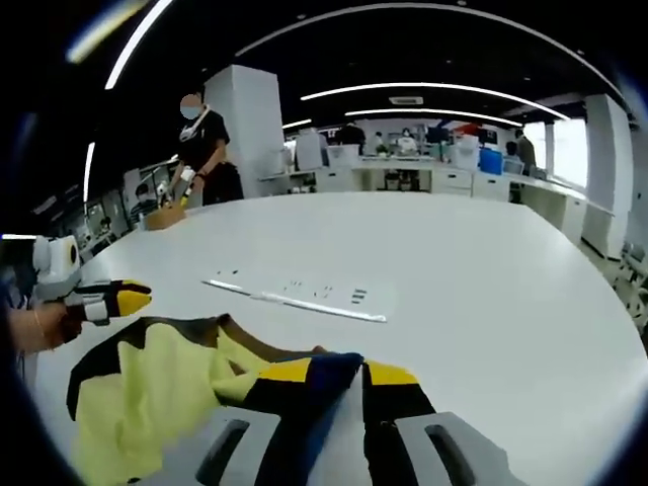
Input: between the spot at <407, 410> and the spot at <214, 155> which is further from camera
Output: The spot at <214, 155>.
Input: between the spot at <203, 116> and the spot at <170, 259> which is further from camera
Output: The spot at <203, 116>.
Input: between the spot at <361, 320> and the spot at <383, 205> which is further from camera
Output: The spot at <383, 205>.
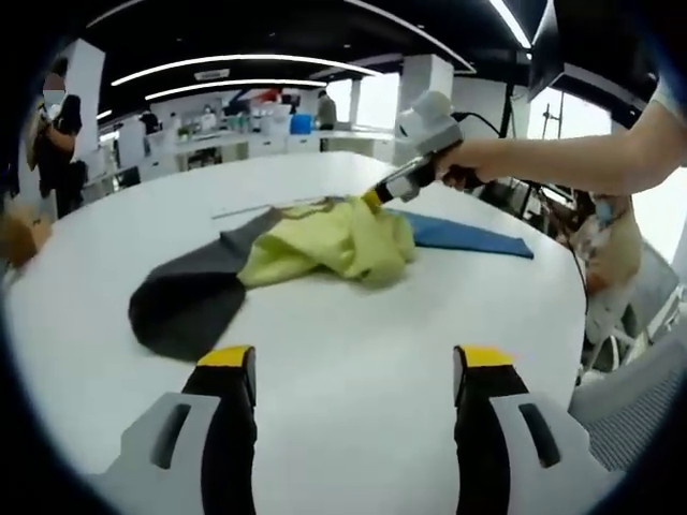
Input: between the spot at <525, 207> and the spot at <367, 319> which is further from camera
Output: The spot at <525, 207>.
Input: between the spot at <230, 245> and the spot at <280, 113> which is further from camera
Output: The spot at <280, 113>.
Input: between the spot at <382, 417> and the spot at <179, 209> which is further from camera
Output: The spot at <179, 209>.
